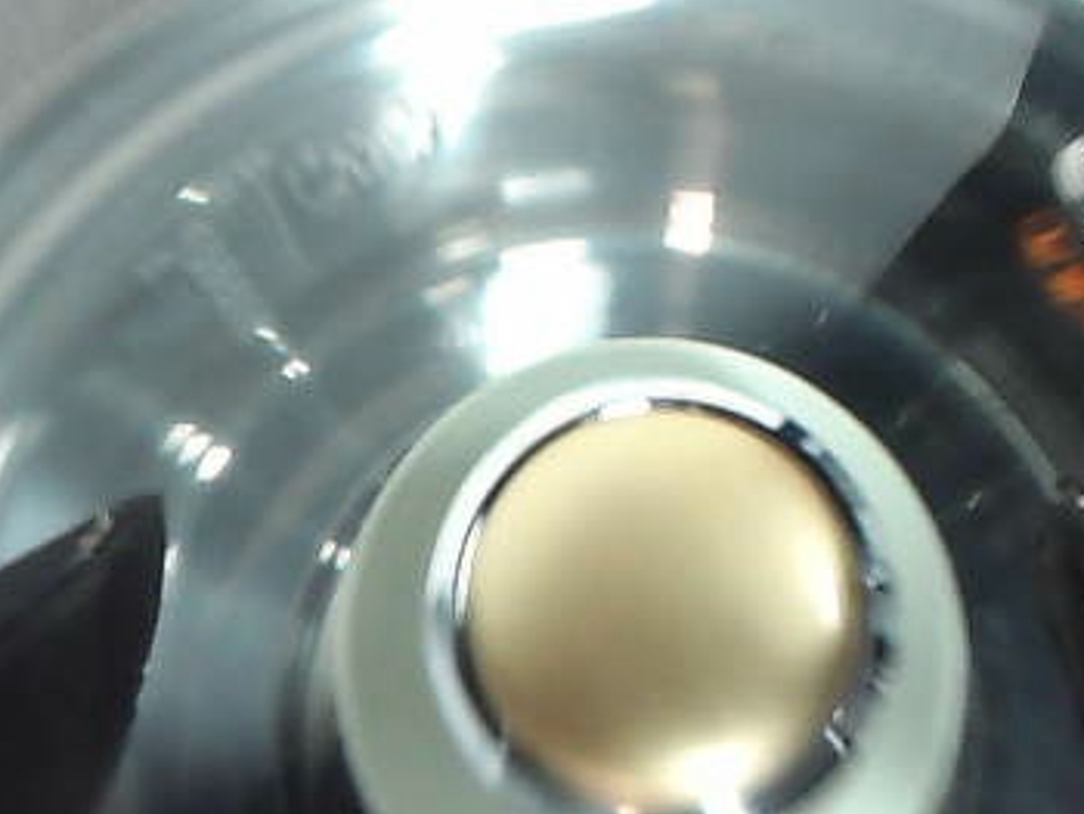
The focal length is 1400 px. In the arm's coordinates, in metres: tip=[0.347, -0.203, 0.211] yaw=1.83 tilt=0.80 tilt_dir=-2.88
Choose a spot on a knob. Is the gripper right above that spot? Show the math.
Knob: at (664, 623)
Where the gripper would land: (608, 539)
Offset right in the picture ≈ 0.005 m
Offset up in the picture ≈ -0.009 m
Picture right, in the arm's axes = (cos(yaw), sin(yaw)) = (cos(1.83), sin(1.83)) = (-0.256, 0.967)
Picture up, in the arm's axes = (-sin(yaw), cos(yaw)) = (-0.967, -0.256)
Move = offset right × picture right + offset up × picture up = 0.005 × (-0.256, 0.967) + (-0.009) × (-0.967, -0.256) = (0.007, 0.007) m
New position = tip + move = (0.347, -0.203) + (0.007, 0.007) = (0.354, -0.196) m
Distance to move = √(0.007² + 0.007²) = 0.010 m
Lined up (within 0.02 m)? 0.010 < 0.02, so yes
